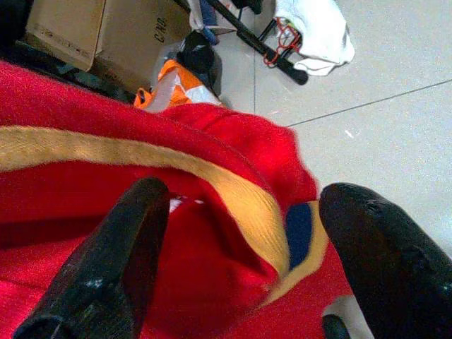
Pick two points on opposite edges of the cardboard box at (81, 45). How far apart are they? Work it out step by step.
Physical size ≈ 44.9 cm
Edges: (32, 45), (166, 45)
Size in pixels = 166 − 32 = 134 px
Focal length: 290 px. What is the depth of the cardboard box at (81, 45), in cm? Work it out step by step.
Depth = focal length × physical size ÷ size in pixels = 290 × 44.9 ÷ 134 = 97.2 cm
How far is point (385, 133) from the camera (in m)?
0.672
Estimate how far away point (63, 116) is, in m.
0.089
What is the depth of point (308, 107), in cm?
81.4
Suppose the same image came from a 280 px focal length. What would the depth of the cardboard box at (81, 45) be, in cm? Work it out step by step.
Depth = focal length × physical size ÷ size in pixels = 280 × 44.9 ÷ 134 = 93.8 cm
